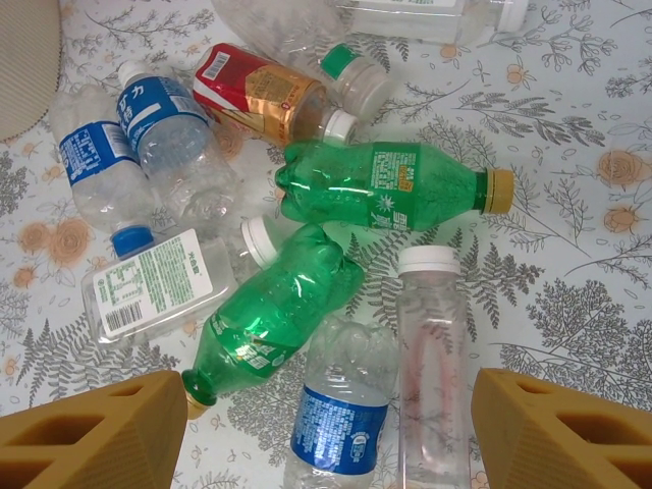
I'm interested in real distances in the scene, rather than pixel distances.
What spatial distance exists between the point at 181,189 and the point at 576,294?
0.290m

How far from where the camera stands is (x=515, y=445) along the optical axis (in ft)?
0.245

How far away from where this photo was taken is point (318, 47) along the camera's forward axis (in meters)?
0.314

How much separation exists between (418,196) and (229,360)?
6.34 inches

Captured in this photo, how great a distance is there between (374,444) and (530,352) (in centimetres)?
12.5

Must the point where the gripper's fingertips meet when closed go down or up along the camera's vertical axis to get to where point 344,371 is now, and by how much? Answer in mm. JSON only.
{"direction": "down", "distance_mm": 43}

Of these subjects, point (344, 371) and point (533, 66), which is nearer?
point (344, 371)

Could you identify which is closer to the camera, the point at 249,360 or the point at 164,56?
the point at 249,360

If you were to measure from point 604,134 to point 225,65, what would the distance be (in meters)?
0.289

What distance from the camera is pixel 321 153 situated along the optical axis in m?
0.279

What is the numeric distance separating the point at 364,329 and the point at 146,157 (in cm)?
20.9

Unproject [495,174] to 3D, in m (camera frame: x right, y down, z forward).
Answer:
(0.110, -0.045, 0.261)

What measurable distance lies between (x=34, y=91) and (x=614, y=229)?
52.2 cm

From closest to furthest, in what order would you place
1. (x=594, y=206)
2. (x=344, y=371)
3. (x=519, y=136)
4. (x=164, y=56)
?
(x=344, y=371) → (x=594, y=206) → (x=519, y=136) → (x=164, y=56)

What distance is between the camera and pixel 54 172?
1.299 feet

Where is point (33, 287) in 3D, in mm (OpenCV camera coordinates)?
(-275, 41, 371)

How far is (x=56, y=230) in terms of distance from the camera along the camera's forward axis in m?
0.380

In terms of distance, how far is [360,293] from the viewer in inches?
12.13

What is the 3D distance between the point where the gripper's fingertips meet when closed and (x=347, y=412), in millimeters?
158

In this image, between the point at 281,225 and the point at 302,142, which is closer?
the point at 302,142

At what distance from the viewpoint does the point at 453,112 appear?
32.3 cm

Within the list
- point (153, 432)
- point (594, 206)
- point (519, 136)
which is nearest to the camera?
point (153, 432)

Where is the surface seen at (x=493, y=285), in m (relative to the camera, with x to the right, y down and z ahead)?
(0.120, 0.030, 0.289)

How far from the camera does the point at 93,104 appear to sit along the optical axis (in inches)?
13.36

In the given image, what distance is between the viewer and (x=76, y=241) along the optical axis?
0.372 m

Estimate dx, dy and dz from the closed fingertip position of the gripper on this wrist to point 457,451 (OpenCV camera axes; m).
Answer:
(0.069, 0.077, 0.120)

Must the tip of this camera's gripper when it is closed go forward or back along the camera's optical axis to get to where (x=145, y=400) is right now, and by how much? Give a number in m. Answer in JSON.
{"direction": "back", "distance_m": 0.018}
